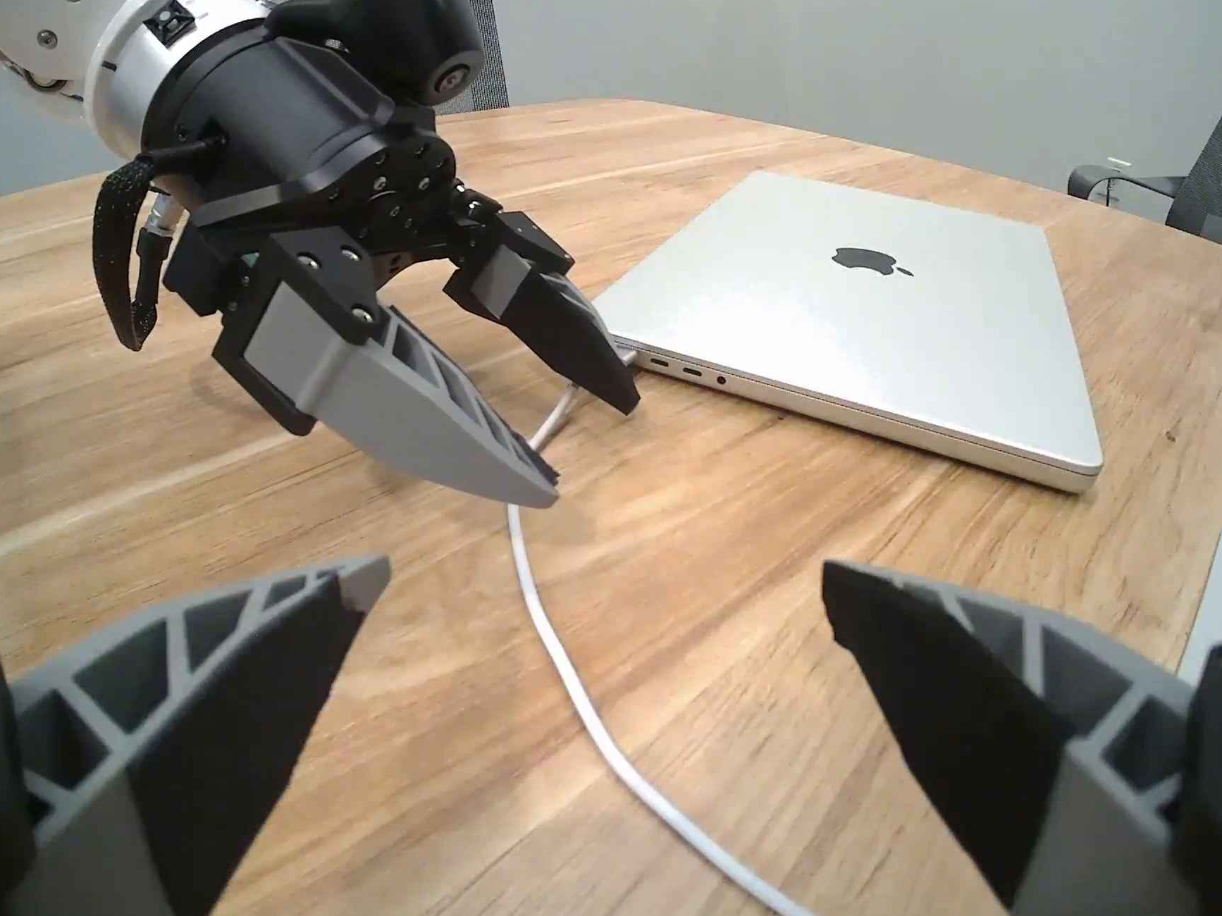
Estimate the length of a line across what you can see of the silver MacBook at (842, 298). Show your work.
Actual size ≈ 21.7 cm
Endpoints: (661, 246), (1081, 367)
Apparent size = sqrt((1081 - 661)^2 + (367 - 246)^2) = 437 px
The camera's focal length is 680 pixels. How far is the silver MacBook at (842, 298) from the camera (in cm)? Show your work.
Distance = focal length * actual size / apparent size = 680 * 21.7 / 437 = 33.8 cm
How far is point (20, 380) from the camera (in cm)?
27.7
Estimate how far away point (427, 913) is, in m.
0.12
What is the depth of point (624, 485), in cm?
23.9
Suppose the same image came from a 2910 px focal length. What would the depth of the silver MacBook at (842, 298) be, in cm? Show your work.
Distance = focal length * actual size / apparent size = 2910 * 21.7 / 437 = 144.5 cm
